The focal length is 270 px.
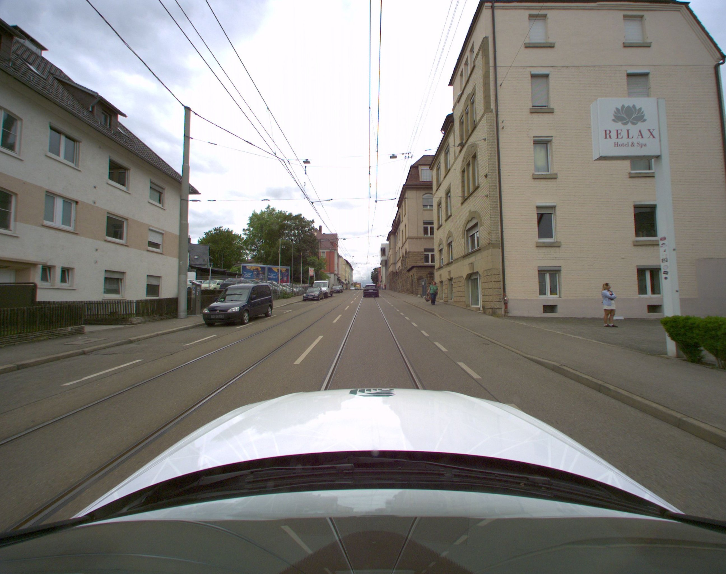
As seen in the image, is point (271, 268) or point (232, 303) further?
point (271, 268)

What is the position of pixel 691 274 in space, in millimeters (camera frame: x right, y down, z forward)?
(15081, -487, 12664)

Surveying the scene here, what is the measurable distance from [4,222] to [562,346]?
777 inches

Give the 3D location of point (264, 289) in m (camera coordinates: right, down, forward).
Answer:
(-5.24, 0.22, 13.74)

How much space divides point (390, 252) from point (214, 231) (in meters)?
42.3

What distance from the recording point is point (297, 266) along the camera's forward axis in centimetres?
4825

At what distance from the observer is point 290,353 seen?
6.37 m

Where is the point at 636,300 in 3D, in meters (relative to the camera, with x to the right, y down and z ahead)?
(12.41, 0.69, 12.57)

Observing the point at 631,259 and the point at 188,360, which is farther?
the point at 631,259

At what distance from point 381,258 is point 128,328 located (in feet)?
229

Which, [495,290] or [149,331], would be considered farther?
[495,290]

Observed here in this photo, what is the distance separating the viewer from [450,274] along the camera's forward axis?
62.2ft

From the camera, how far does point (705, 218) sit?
12.8m

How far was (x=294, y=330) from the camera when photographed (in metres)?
9.62

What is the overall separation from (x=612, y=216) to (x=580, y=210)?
149 centimetres

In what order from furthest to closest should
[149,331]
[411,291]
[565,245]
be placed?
[411,291], [565,245], [149,331]

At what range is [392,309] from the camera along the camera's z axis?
55.7 ft

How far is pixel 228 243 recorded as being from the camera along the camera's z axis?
216 feet

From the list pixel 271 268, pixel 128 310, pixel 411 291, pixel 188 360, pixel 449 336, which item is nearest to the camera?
pixel 188 360

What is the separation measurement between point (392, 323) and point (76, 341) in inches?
382

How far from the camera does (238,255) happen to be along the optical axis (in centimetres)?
6651

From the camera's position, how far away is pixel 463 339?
7757 mm

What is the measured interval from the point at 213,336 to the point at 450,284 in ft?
51.1
